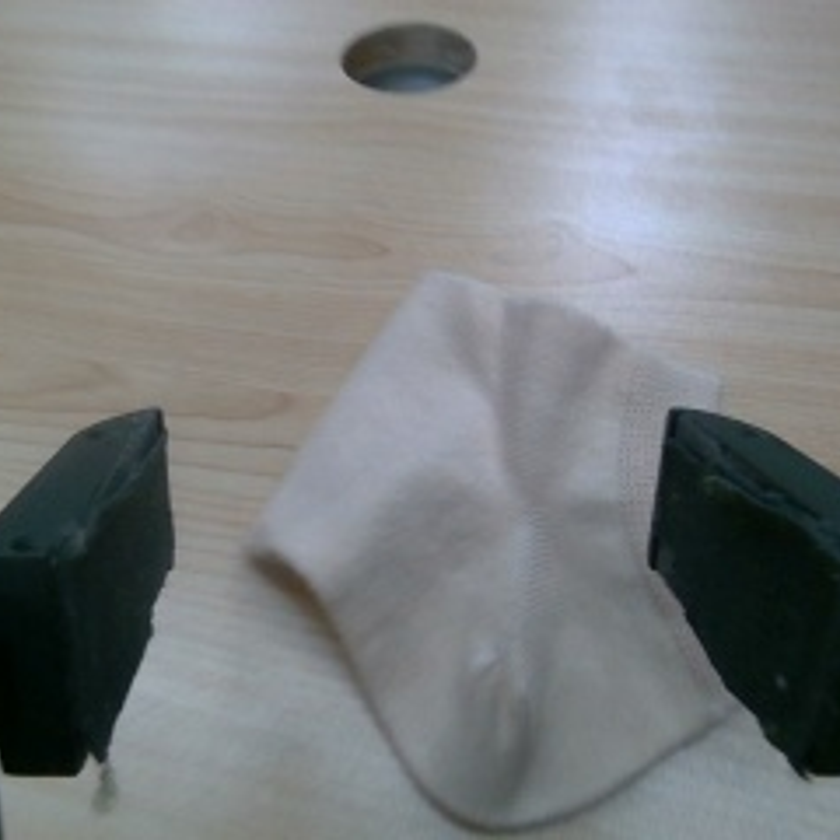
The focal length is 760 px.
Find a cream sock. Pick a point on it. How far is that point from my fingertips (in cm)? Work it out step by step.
Where the fingertips would meet: pixel (412, 463), depth: about 11.2 cm
Cream sock: pixel (460, 512), depth: about 16.6 cm
Ahead = object depth - fingertip depth = 16.6 - 11.2 = 5.4 cm
Right of the fingertips: about 1.5 cm
Down from the fingertips: about 1.4 cm
Straight-line distance = sqrt(ahead^2 + right^2 + down^2) = sqrt(5.4^2 + 1.5^2 + 1.4^2) = 5.8 cm
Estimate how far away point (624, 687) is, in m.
0.142
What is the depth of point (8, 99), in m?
0.278
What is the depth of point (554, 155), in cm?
23.9
